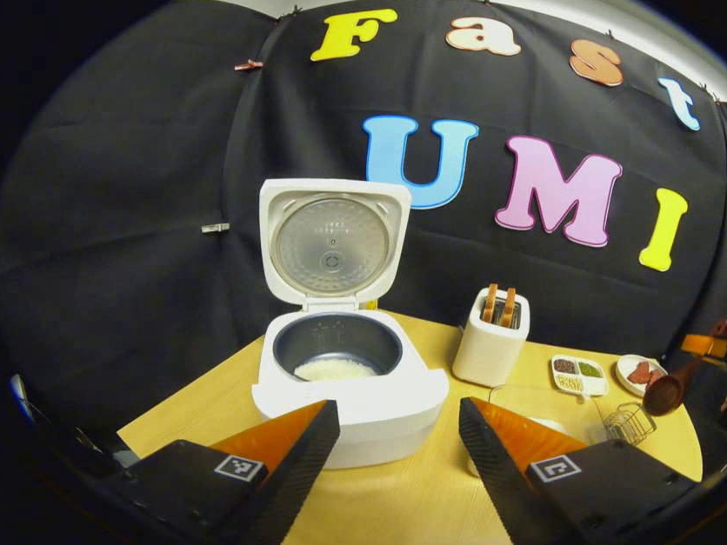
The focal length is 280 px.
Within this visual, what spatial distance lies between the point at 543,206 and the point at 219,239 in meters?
1.047

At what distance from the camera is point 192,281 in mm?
842

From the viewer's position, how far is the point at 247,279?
0.969m

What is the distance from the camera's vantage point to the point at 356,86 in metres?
0.692

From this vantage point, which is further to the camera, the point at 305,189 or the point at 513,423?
the point at 305,189

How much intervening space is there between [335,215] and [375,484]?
46.4 cm

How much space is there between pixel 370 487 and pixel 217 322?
0.896 m

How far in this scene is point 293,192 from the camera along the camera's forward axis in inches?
15.35

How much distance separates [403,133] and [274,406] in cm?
77.8

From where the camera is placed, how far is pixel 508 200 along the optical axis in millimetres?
642

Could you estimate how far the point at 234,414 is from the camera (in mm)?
402

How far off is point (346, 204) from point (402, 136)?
1.470 feet

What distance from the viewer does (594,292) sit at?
23.34 inches

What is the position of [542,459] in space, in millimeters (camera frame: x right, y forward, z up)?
(62, 63, -78)

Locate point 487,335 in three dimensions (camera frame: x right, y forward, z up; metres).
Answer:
(0.223, 0.457, -0.130)

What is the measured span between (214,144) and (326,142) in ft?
1.336

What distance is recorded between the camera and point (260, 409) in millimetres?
239

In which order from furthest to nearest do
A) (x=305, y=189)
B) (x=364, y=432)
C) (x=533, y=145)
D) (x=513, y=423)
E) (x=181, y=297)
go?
(x=181, y=297)
(x=533, y=145)
(x=305, y=189)
(x=364, y=432)
(x=513, y=423)

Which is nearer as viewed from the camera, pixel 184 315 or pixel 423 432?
pixel 423 432

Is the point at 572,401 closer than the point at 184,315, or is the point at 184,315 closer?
the point at 572,401

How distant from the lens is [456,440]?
1.181ft

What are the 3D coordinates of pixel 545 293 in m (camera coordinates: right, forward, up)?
(0.510, 0.660, -0.065)

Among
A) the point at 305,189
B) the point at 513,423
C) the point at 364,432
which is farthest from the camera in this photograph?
the point at 305,189
